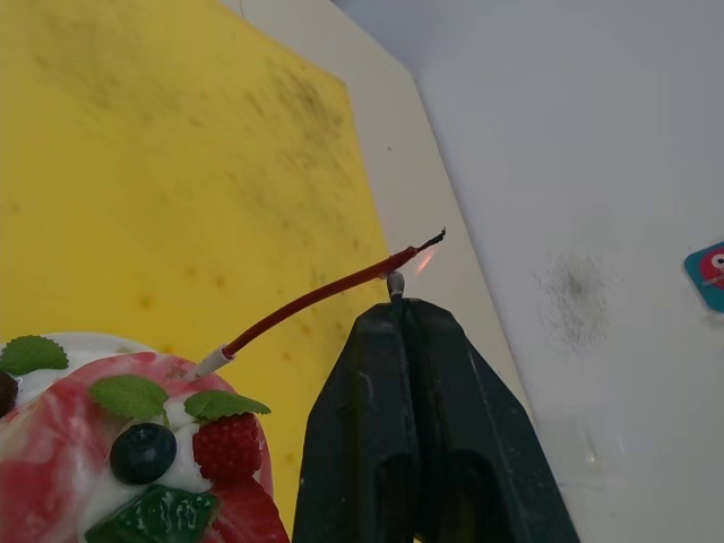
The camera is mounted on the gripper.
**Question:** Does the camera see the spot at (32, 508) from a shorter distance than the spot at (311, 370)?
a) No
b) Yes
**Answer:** b

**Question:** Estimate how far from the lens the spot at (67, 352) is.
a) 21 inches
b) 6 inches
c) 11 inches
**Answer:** b

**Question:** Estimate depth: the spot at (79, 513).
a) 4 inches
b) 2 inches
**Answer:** a

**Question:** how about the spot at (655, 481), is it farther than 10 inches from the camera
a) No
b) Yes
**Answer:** b

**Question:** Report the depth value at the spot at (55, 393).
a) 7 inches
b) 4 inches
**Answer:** b

